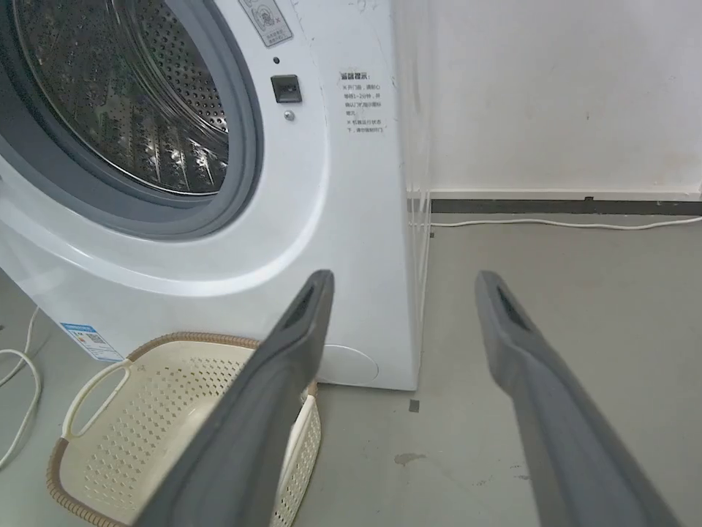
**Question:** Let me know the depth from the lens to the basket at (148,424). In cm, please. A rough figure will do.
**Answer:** 57 centimetres, roughly.

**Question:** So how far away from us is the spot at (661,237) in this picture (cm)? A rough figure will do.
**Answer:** It's about 74 centimetres away.

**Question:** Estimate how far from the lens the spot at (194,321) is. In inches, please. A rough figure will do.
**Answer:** Roughly 22 inches from the viewpoint.

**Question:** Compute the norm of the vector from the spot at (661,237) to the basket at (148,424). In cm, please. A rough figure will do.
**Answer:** Just about 108 centimetres.

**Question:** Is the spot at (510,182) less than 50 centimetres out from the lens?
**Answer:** no

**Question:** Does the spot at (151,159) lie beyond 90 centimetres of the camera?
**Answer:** no

